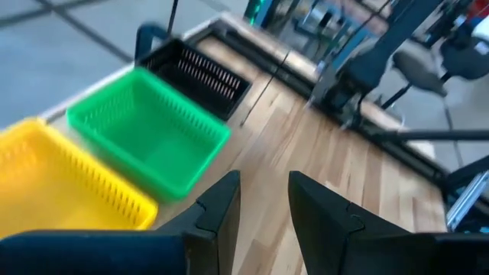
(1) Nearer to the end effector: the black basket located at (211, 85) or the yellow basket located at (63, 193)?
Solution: The yellow basket
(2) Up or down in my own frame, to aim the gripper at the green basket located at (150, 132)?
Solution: Down
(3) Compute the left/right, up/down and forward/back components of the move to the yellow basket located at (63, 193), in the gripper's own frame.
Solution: Left: 22.2 cm; down: 9.9 cm; forward: 14.7 cm
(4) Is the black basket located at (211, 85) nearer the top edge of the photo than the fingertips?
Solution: Yes
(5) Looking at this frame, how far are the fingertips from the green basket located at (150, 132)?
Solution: 29.8 cm
